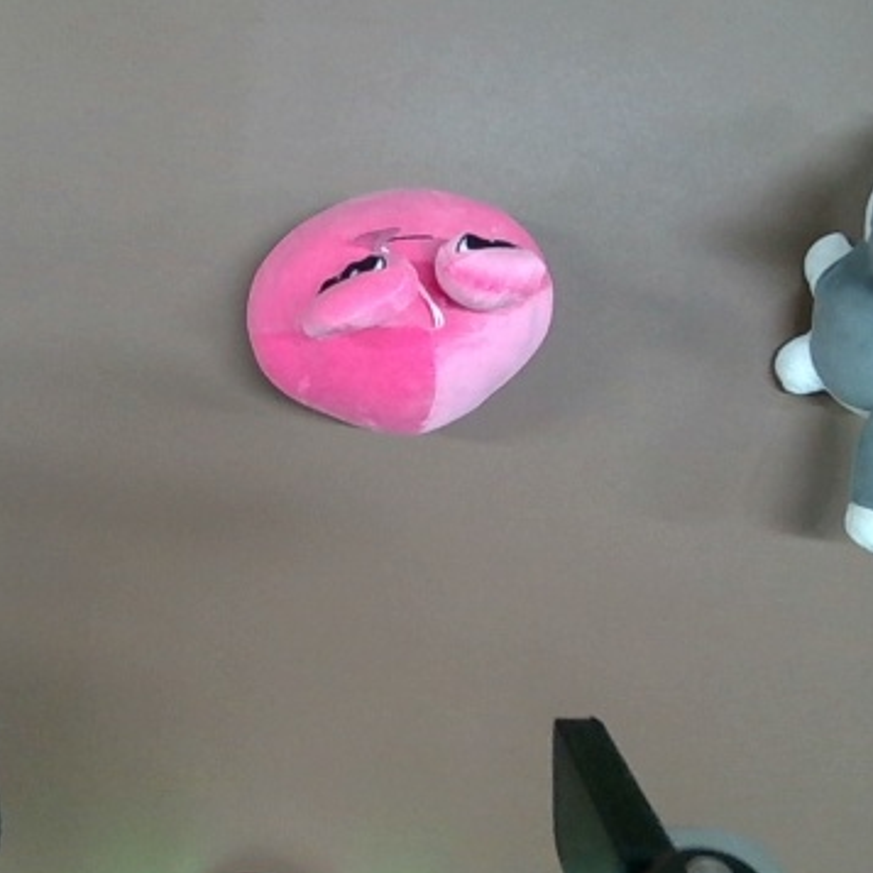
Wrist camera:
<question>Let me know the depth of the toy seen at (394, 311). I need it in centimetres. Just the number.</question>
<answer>48.0</answer>
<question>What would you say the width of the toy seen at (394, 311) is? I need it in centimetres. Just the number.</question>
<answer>17.4</answer>
